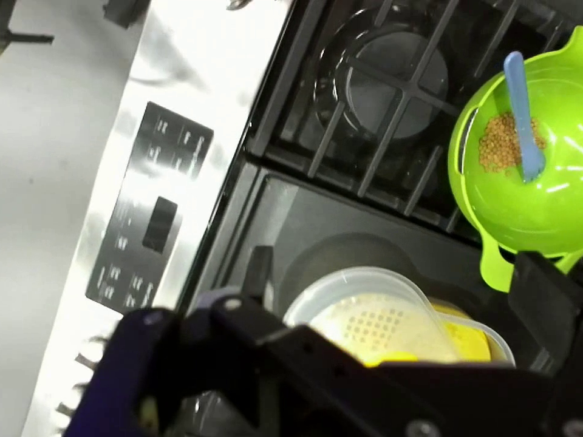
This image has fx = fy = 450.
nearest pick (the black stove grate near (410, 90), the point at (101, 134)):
black stove grate near (410, 90)
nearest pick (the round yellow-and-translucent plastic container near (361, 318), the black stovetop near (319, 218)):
round yellow-and-translucent plastic container
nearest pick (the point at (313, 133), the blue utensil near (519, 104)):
blue utensil near (519, 104)
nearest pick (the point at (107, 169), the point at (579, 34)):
point at (579, 34)
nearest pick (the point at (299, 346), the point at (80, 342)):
point at (299, 346)
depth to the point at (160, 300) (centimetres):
51.2
